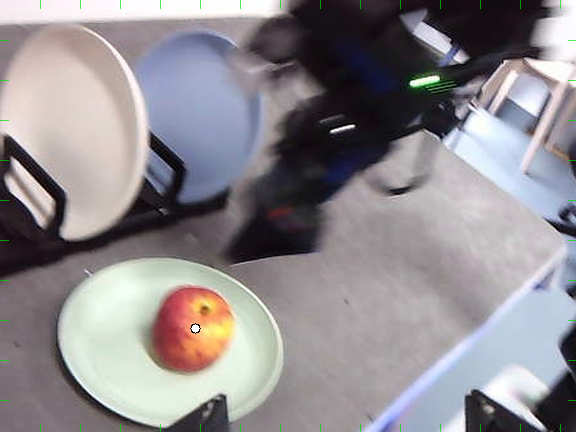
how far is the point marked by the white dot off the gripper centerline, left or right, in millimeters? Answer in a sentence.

The side-to-side move that centers the gripper on the point marked by the white dot is 136 mm left.

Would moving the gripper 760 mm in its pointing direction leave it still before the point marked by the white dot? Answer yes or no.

No

